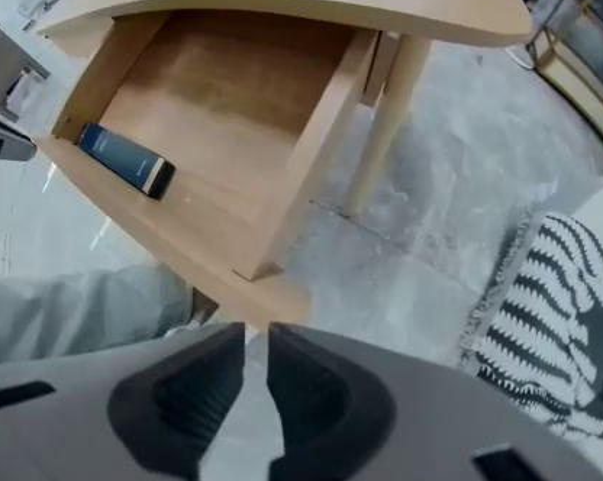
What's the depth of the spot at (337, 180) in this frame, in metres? 0.529
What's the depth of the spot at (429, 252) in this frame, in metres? 0.524
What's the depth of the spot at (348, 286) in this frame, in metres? 0.507
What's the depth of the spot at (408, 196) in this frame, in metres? 0.535
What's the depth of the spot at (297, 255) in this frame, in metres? 0.511
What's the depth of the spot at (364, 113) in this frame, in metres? 0.545
